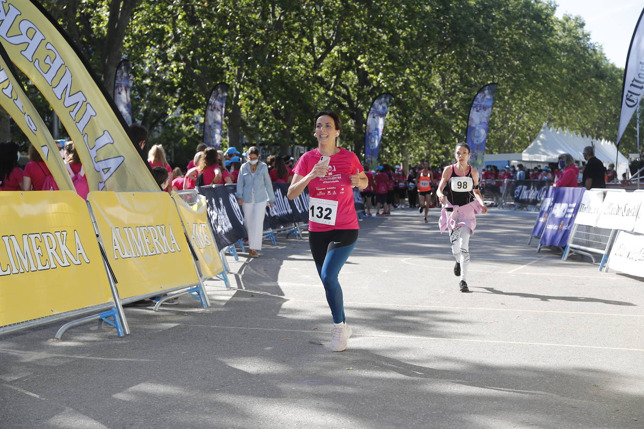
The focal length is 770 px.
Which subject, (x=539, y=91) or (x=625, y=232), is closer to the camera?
(x=625, y=232)

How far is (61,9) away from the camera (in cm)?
1758

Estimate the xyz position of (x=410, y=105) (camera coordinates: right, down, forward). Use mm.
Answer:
(4057, -4978, 35031)

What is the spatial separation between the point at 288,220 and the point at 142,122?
2676 cm

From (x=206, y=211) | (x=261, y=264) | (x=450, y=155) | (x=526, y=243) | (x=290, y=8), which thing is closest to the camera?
(x=206, y=211)

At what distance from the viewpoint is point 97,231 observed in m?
6.80

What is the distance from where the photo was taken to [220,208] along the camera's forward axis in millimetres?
12312

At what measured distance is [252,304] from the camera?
8.70 meters

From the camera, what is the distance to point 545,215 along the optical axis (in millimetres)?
15617

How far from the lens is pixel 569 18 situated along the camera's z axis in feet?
224

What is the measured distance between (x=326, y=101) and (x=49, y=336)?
1180 inches

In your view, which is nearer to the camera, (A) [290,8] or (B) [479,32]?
(A) [290,8]

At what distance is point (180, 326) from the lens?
24.3 feet

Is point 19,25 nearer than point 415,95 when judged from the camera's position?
Yes

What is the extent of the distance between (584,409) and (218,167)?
9.78 meters

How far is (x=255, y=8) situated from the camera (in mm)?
28875

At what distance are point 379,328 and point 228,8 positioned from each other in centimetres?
2214

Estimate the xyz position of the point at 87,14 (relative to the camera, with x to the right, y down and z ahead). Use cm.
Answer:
(-879, -752, 2880)

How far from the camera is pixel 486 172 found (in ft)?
129

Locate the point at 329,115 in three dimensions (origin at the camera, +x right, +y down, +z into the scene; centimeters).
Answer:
(7, -85, 658)

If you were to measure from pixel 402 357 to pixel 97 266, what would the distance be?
2709 mm

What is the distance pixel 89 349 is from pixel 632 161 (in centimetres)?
5262

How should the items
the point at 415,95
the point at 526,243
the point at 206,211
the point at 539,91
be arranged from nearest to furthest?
the point at 206,211, the point at 526,243, the point at 415,95, the point at 539,91
